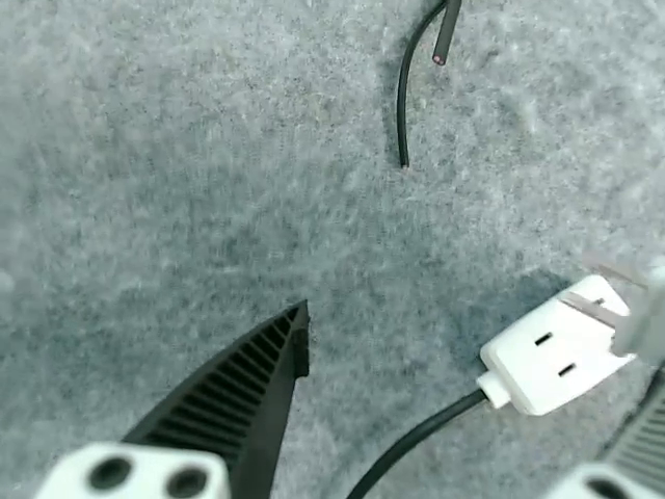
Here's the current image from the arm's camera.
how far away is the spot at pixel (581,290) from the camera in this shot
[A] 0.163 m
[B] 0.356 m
A
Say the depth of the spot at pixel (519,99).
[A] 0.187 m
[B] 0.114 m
A
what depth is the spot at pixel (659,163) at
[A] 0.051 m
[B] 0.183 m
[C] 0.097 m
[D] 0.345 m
B
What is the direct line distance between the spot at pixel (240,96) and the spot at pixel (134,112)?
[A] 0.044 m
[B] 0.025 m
A
